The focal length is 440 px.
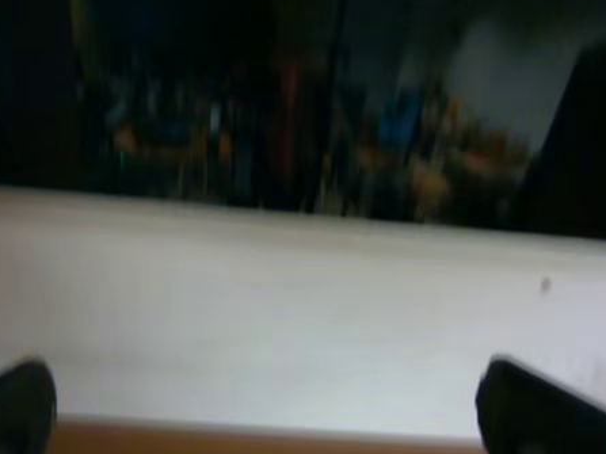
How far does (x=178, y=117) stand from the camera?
27.30 inches

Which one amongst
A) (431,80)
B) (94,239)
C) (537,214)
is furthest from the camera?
(537,214)

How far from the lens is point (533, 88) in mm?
759

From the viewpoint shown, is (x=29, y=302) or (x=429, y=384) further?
(x=429, y=384)

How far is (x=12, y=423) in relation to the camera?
0.251 ft

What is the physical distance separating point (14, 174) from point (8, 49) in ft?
0.633

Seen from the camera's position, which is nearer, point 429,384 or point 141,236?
point 141,236

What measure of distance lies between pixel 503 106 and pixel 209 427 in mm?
752

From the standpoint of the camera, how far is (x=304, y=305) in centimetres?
69.3

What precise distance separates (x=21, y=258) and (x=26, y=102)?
0.806 ft

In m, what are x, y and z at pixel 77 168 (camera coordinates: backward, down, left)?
(-0.695, -0.095, 0.368)

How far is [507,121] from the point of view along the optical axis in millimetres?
774

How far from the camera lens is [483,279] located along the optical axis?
702 mm

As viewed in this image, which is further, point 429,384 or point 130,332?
point 429,384

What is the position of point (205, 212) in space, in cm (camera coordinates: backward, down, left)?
(-64.5, -2.2, 14.5)

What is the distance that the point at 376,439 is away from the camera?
31.51 inches

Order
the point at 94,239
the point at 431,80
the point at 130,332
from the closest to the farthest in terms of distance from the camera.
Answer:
the point at 94,239, the point at 130,332, the point at 431,80

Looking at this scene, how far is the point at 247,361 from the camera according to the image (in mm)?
722

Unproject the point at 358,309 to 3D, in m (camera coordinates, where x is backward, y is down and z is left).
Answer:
(-0.702, 0.130, -0.086)

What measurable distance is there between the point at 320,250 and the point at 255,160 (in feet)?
0.646

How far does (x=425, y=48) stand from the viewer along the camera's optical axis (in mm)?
723

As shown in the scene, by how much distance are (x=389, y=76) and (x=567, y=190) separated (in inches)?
14.65

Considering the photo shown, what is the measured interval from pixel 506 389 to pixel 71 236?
65.6 centimetres
